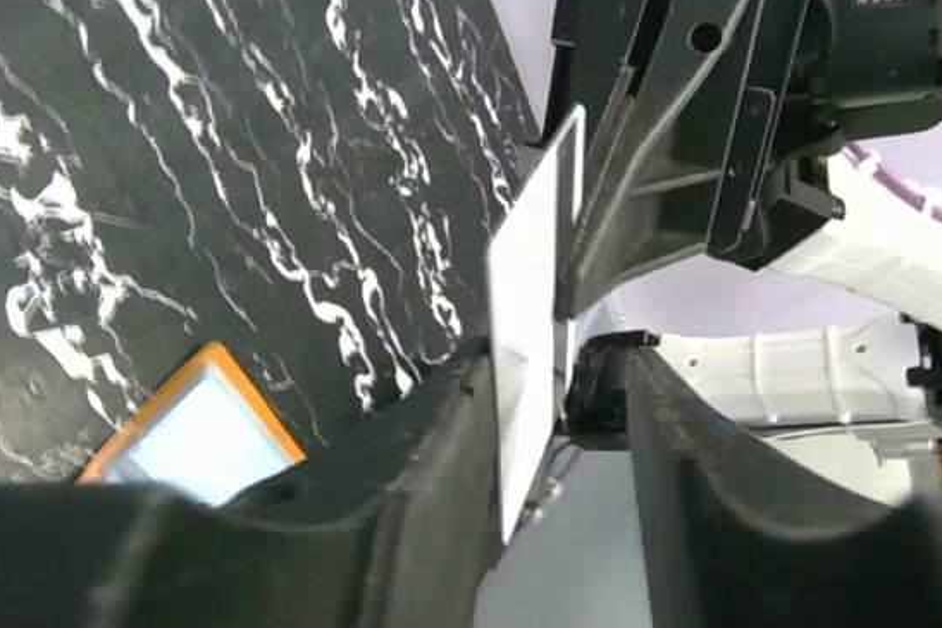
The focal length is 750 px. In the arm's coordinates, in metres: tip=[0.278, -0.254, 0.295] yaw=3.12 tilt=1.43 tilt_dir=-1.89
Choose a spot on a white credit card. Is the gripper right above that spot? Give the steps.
White credit card: at (545, 209)
Spot straight below the gripper: (529, 355)
Gap right in the picture ≈ -0.011 m (measured parallel to the ground, though from here the point appears right of the landing spot)
Gap up in the picture ≈ 0.026 m
Picture right, in the arm's axes = (cos(yaw), sin(yaw)) = (cos(3.12), sin(3.12)) = (-1.000, 0.022)
Picture up, in the arm's axes = (-sin(yaw), cos(yaw)) = (-0.022, -1.000)
Move = gap right × picture right + gap up × picture up = -0.011 × (-1.000, 0.022) + 0.026 × (-0.022, -1.000) = (0.010, -0.026) m
Goal = tip + move = (0.278, -0.254) + (0.010, -0.026) = (0.288, -0.280) m
Length of the move = √(0.010² + (-0.026)²) = 0.028 m
Lined up (within 0.02 m)? 0.028 ≥ 0.02, so no
